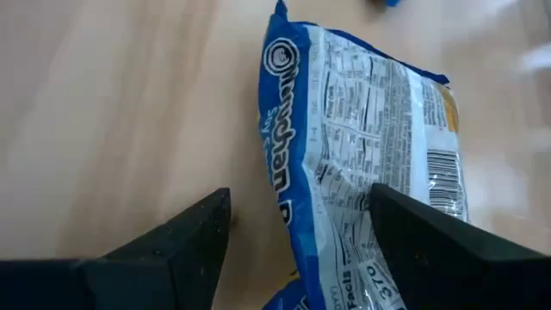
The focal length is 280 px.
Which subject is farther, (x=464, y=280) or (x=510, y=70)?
(x=510, y=70)

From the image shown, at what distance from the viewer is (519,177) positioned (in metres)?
0.230

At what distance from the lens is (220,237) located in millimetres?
90

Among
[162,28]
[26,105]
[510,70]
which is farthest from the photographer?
[510,70]

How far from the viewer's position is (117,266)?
42mm

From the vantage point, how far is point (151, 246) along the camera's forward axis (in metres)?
0.062

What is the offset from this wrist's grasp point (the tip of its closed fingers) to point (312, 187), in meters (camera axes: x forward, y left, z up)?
(-0.028, 0.000, 0.009)

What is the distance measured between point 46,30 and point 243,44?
0.070 metres

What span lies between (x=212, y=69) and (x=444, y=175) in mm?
99

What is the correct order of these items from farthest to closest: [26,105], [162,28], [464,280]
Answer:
[162,28] > [26,105] > [464,280]

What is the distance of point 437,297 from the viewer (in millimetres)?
70

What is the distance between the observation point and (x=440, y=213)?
0.081 metres

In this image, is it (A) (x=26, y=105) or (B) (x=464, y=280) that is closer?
(B) (x=464, y=280)

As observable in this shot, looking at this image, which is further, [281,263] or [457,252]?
[281,263]

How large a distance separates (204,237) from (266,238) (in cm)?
4.1

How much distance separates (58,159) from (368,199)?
9.7 centimetres

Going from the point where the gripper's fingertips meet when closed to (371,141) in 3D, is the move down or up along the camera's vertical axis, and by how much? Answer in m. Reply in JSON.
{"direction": "up", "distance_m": 0.023}

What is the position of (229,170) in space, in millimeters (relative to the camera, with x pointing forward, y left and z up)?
(109, 18, -6)

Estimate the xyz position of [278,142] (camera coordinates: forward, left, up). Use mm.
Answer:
(87, -1, 4)

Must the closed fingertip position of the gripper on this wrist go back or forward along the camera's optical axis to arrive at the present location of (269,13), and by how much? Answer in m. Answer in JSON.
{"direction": "forward", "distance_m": 0.026}

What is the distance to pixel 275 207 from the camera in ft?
0.383

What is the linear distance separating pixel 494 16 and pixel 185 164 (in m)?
0.335

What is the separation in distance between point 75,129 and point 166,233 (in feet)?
0.163

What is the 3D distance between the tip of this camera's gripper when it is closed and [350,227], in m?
0.027

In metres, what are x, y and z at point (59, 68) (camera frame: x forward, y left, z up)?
(0.089, 0.069, 0.028)

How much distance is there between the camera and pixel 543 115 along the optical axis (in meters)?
0.281

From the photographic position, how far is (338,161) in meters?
0.087
